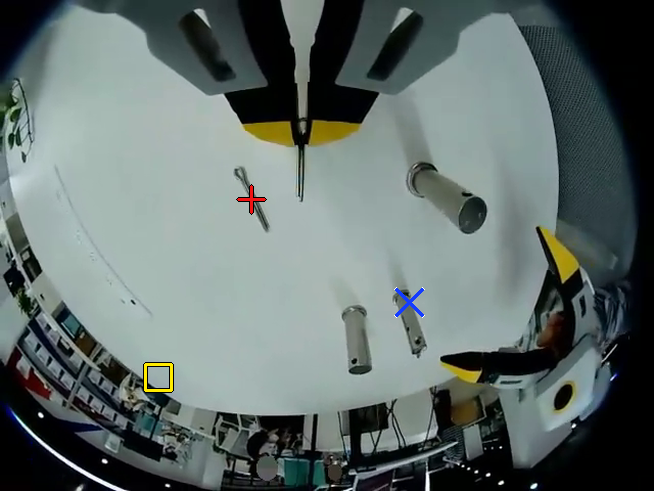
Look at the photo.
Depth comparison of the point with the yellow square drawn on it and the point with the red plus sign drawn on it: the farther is the point with the yellow square drawn on it.
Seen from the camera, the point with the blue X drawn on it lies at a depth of 7.1 inches.
